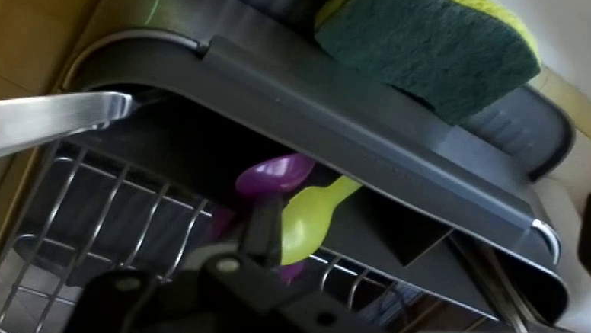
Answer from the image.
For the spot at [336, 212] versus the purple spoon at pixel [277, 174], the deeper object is the spot at [336, 212].
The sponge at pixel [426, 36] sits 30.6 cm from the camera.
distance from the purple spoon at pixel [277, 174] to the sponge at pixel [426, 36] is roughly 12.2 cm
